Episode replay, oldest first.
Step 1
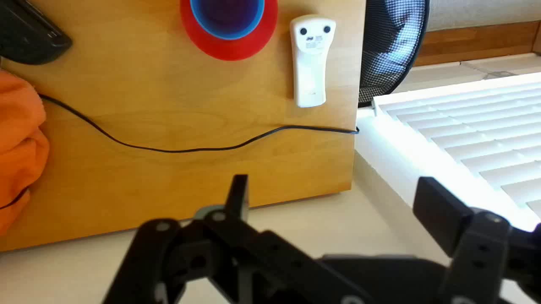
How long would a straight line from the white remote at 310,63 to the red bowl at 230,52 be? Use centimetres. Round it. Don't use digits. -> twelve centimetres
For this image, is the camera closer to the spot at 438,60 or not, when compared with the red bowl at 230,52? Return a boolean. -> false
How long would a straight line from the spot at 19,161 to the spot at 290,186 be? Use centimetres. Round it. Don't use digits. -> forty-one centimetres
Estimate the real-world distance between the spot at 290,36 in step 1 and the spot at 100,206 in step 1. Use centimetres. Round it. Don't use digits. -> forty-two centimetres
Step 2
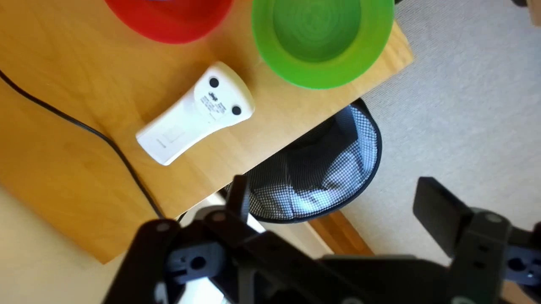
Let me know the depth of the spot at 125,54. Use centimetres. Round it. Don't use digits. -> thirty-two centimetres
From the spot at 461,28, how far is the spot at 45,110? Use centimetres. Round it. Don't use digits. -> one hundred fourteen centimetres
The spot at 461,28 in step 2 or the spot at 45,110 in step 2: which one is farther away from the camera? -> the spot at 461,28 in step 2
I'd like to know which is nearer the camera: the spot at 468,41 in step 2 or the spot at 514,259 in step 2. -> the spot at 514,259 in step 2
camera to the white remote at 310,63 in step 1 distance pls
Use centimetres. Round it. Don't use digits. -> forty-five centimetres
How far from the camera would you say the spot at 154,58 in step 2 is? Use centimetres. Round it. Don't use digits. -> thirty-two centimetres
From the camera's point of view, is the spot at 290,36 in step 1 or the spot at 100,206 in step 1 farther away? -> the spot at 100,206 in step 1
